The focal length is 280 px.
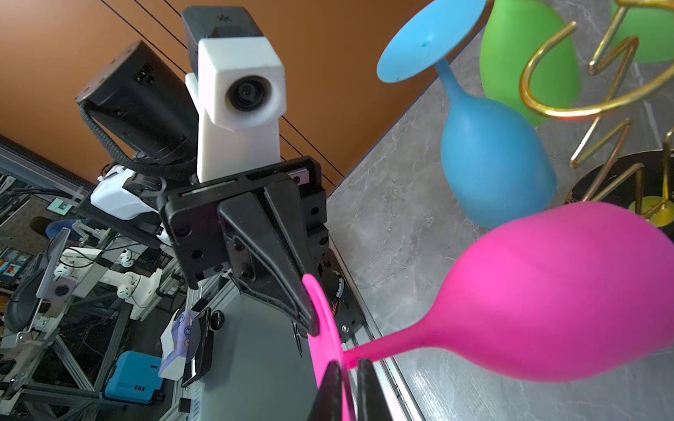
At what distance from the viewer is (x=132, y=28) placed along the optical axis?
20.92 inches

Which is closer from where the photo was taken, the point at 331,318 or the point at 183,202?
the point at 331,318

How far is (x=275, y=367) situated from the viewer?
565 millimetres

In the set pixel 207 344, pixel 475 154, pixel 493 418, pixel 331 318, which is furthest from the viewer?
pixel 207 344

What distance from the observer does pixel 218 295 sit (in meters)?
0.872

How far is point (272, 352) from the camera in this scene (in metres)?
0.594

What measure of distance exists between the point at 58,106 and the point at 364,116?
0.625m

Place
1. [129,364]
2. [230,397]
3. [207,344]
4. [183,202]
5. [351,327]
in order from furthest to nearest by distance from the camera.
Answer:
1. [129,364]
2. [207,344]
3. [230,397]
4. [351,327]
5. [183,202]

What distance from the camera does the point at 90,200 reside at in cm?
41.8

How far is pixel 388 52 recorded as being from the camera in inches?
8.26

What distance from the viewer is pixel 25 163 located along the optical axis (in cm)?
55.8

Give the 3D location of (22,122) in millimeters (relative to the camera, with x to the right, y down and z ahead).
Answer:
(-575, -151, 547)

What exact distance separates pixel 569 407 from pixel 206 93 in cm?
39.2

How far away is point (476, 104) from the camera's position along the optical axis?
210 mm

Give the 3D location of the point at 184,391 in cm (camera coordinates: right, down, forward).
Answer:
(-37.4, 41.8, 71.7)

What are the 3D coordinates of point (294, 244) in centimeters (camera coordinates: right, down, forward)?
(-2.2, 1.6, 14.9)

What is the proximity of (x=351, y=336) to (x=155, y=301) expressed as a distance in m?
1.081

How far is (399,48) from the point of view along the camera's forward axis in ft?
0.667

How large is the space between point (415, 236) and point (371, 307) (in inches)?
5.47

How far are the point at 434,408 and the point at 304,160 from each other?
332 millimetres

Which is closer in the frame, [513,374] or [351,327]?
[513,374]

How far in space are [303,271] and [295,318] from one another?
2.3 cm

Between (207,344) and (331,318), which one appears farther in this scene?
(207,344)
